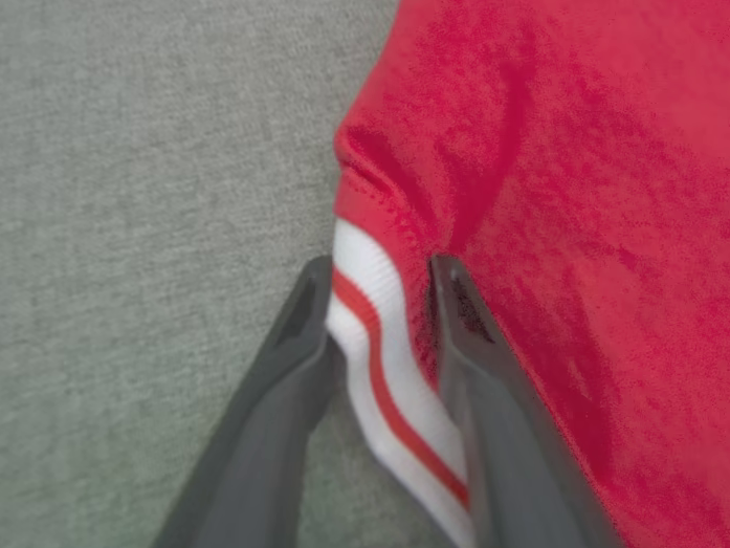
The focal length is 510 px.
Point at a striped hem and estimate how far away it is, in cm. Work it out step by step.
Location: (400, 398)
Opposite edges: (334, 233), (451, 540)
Size in the image = √((451 − 334)² + (540 − 233)²) = 329 px
Actual size ≈ 5.5 cm
Distance from the camera = focal length × actual size ÷ size in the image = 510 × 5.5 ÷ 329 = 8.5 cm
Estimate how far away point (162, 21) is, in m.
0.131
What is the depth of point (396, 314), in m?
0.090
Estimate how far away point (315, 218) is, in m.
0.106
